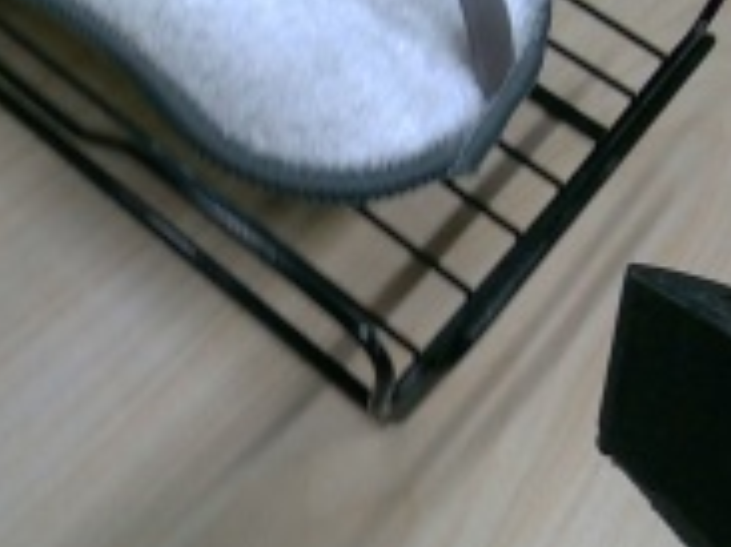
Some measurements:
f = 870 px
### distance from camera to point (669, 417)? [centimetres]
about 9.7 cm

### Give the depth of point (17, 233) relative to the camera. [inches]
about 7.6 in

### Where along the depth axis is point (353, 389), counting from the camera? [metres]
about 0.193 m

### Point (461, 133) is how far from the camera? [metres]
about 0.180 m

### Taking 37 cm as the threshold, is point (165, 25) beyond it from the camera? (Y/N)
N

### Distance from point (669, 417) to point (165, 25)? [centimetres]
about 12.1 cm

